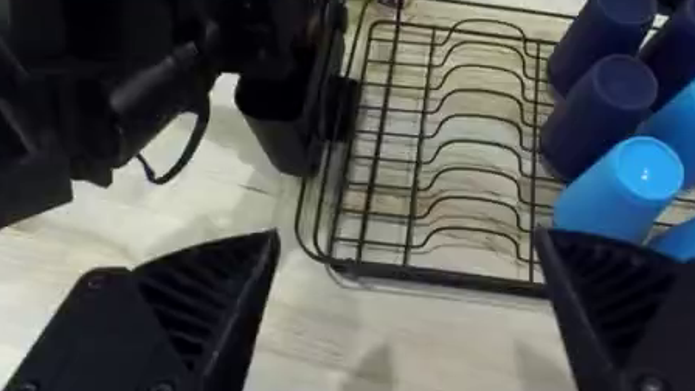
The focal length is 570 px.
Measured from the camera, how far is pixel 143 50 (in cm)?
24.7

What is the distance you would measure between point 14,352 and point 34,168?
0.974ft

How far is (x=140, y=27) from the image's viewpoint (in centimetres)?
23.9

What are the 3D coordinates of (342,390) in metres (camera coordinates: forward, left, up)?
(0.462, 0.004, -0.157)

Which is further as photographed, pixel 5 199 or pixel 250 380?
pixel 250 380

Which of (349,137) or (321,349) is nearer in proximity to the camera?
(321,349)

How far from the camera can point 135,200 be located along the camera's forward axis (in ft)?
1.757

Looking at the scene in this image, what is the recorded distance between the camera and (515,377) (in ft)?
1.499

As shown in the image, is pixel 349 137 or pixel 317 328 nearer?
pixel 317 328

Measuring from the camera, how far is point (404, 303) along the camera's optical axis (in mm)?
486

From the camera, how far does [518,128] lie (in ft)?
1.794

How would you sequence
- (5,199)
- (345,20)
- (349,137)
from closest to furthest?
(5,199), (345,20), (349,137)

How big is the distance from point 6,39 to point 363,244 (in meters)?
0.329

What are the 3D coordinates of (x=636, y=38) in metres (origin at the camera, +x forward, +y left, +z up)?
(0.451, -0.241, 0.131)

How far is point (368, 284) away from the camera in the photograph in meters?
0.494

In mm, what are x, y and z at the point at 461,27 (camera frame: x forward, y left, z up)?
(598, -122, 181)

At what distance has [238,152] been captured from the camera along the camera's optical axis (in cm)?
55.0

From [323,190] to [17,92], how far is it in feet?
0.969

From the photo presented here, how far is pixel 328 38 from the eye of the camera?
44.6cm

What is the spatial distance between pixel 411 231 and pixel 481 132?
0.126 metres

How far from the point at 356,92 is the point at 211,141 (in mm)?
146

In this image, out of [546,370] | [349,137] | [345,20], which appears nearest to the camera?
[546,370]

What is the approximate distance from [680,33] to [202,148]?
1.441 ft
